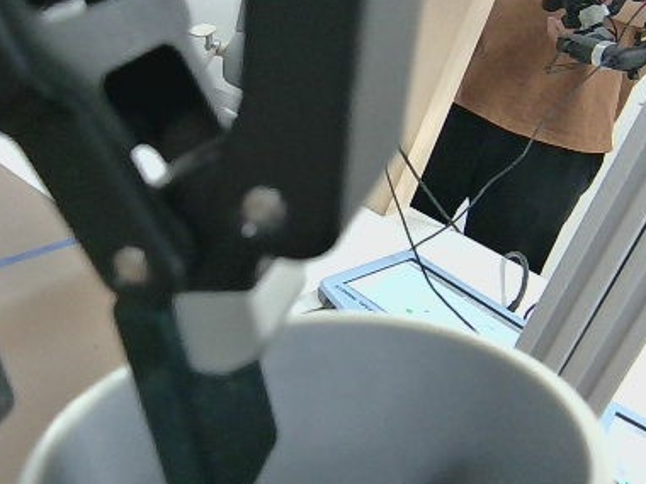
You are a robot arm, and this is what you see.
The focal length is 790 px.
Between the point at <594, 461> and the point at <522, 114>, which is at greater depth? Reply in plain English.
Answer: Of the point at <594, 461> and the point at <522, 114>, the one sitting further away is the point at <522, 114>.
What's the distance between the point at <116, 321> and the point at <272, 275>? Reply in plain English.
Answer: Going straight from the point at <116, 321> to the point at <272, 275> covers 2.6 cm.
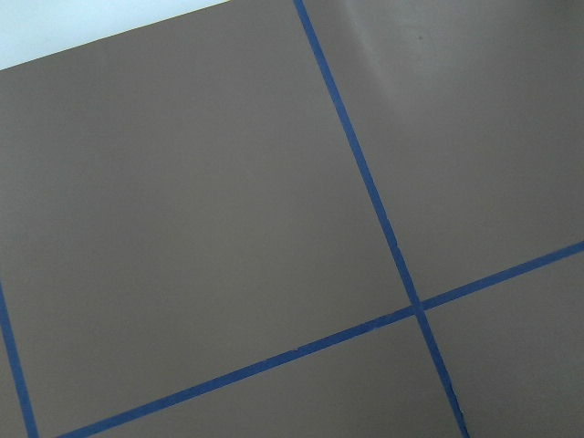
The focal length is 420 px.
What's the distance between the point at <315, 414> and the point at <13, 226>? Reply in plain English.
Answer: Going straight from the point at <315, 414> to the point at <13, 226> covers 36.5 cm.
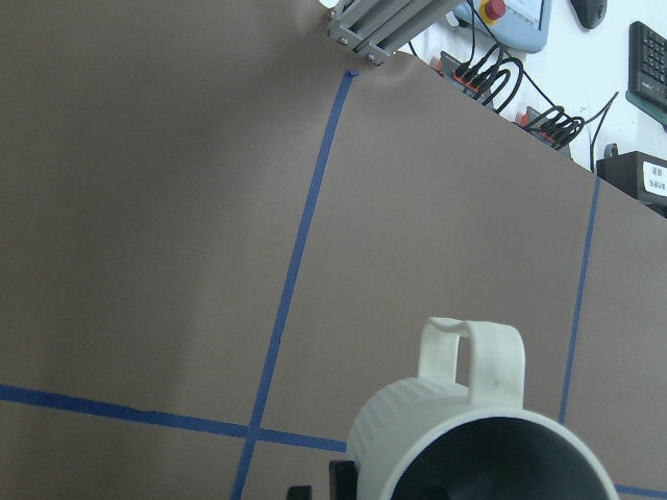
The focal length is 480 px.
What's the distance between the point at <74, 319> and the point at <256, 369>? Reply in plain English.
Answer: Going straight from the point at <74, 319> to the point at <256, 369> covers 14.7 cm.
